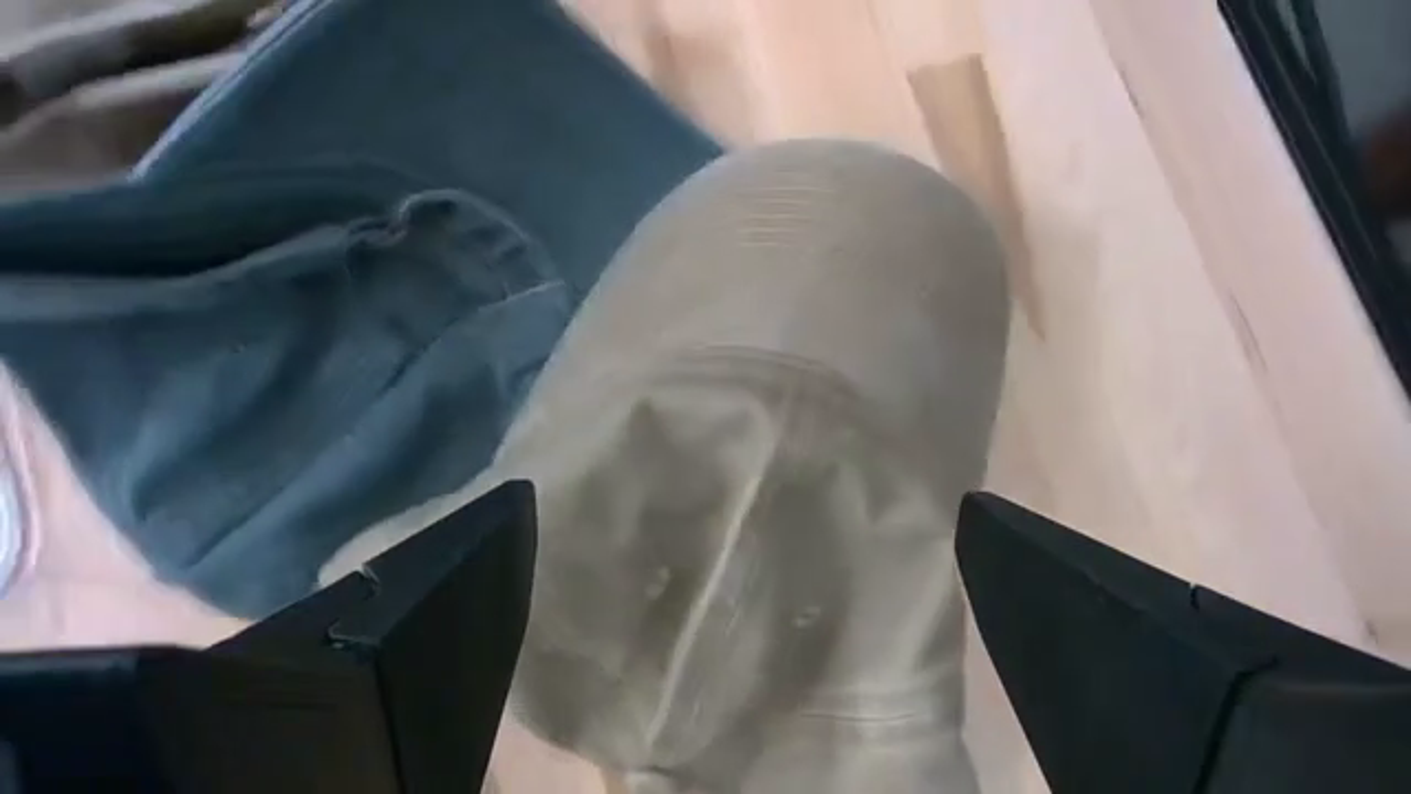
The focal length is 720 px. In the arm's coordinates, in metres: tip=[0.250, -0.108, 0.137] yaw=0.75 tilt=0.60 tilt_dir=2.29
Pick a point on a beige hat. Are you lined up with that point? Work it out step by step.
Beige hat: at (746, 442)
Spot straight below the gripper: (732, 562)
Error right in the picture ≈ 0.000 m
Error up in the picture ≈ 0.027 m
Picture right, in the arm's axes = (cos(yaw), sin(yaw)) = (cos(0.75), sin(0.75)) = (0.732, 0.682)
Picture up, in the arm's axes = (-sin(yaw), cos(yaw)) = (-0.682, 0.732)
Move = error right × picture right + error up × picture up = 0.000 × (0.732, 0.682) + 0.027 × (-0.682, 0.732) = (-0.018, 0.020) m
Target = tip + move = (0.250, -0.108) + (-0.018, 0.020) = (0.232, -0.088) m
Distance to move = √((-0.018)² + 0.020²) = 0.027 m
Lined up (within 0.02 m)? 0.027 ≥ 0.02, so no
